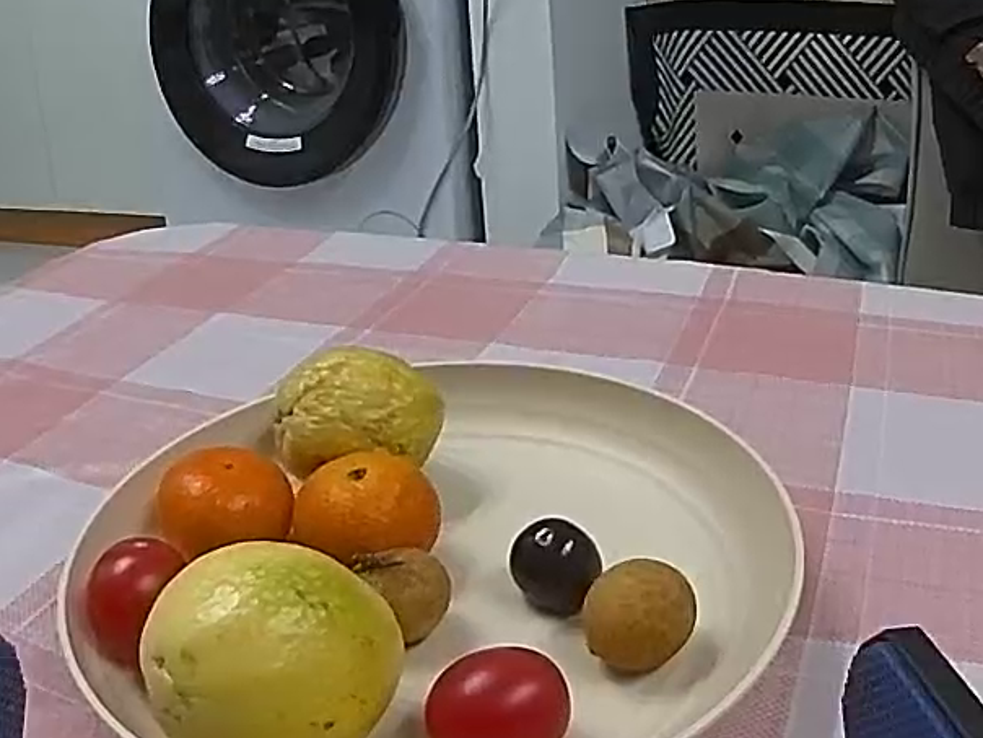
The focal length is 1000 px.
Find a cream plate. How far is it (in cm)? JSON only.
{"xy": [650, 443], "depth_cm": 30.1}
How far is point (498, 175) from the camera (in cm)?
149.6
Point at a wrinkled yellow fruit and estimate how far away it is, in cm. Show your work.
Location: (357, 406)
Edges: (274, 417), (443, 399)
Size in the image = sqrt((443 - 274)**2 + (417 - 399)**2) = 170 px
Physical size ~ 5.1 cm
Distance = focal length * physical size / size in the image = 1000 * 5.1 / 170 = 30.0 cm
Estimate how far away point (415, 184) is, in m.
1.538
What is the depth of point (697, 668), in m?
0.222
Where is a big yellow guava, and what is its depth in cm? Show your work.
Location: (270, 658)
Edges: (159, 590), (367, 737)
Size in the image = sqrt((367 - 159)**2 + (737 - 590)**2) = 255 px
Physical size ~ 5.2 cm
Distance = focal length * physical size / size in the image = 1000 * 5.2 / 255 = 20.4 cm
